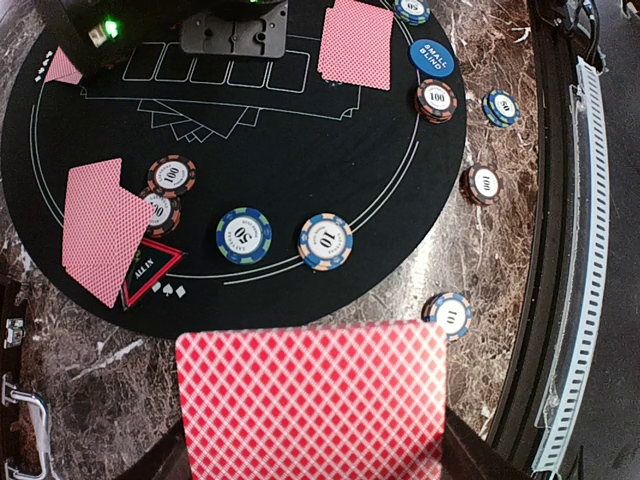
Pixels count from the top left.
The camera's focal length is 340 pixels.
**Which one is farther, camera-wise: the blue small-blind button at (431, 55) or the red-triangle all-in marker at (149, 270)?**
The blue small-blind button is more distant.

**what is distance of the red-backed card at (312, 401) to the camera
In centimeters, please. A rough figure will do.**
The red-backed card at (312, 401) sits about 7 centimeters away.

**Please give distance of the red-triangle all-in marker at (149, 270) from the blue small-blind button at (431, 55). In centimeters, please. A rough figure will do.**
Around 33 centimeters.

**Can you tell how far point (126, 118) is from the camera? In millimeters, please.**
That's 263 millimeters.

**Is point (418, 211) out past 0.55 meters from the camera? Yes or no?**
No

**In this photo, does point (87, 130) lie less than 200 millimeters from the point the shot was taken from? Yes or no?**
No

